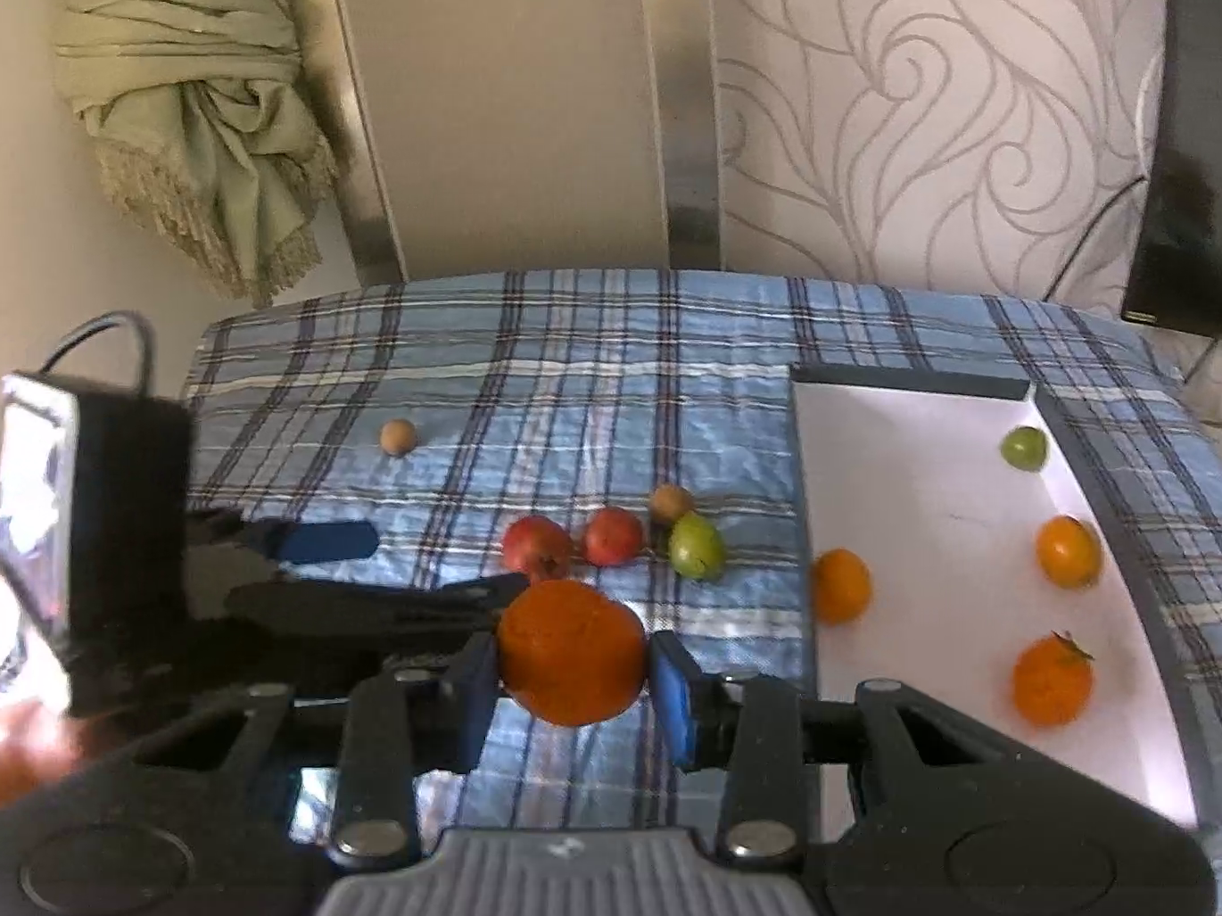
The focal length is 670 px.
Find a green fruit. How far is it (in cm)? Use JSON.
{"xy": [694, 543], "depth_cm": 31.1}
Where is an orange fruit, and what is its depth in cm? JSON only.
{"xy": [1051, 672], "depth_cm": 20.7}
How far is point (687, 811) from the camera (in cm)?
22.6
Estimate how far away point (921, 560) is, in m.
0.303
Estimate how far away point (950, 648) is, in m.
0.261
